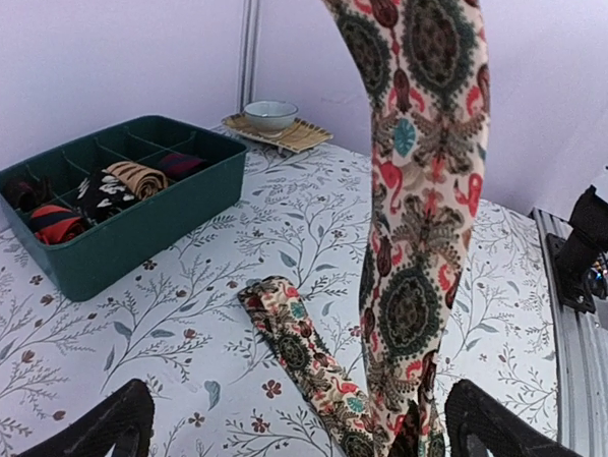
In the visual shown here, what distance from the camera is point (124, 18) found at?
0.45 meters

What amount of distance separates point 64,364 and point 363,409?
0.27m

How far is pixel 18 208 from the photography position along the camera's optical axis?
11.70 inches

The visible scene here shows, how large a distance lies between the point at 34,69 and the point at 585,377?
2.677ft

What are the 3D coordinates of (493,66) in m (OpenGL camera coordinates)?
(0.364, 0.309, -0.547)

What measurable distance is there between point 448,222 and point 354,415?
203 mm

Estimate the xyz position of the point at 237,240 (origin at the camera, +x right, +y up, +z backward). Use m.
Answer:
(-0.083, -0.015, -0.425)

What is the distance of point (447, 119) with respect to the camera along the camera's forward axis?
0.350 feet

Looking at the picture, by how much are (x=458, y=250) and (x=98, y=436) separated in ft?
0.40

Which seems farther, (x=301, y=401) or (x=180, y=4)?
(x=180, y=4)

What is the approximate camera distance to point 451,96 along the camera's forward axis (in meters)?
0.10

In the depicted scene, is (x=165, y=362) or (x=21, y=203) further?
(x=21, y=203)

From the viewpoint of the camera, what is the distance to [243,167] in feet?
1.51

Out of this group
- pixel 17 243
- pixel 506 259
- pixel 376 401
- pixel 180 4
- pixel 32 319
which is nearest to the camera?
pixel 376 401

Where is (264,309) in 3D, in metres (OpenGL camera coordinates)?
(-0.036, -0.075, -0.313)

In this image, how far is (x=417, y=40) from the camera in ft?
0.35

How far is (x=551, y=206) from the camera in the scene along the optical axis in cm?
62.0

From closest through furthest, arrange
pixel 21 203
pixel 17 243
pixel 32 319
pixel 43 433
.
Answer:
pixel 43 433 < pixel 32 319 < pixel 21 203 < pixel 17 243

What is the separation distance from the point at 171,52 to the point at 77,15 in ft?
0.71

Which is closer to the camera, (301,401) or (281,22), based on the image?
(301,401)

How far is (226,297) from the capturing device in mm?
346

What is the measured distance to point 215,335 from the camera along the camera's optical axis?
30.5cm

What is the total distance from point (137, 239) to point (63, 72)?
311 mm
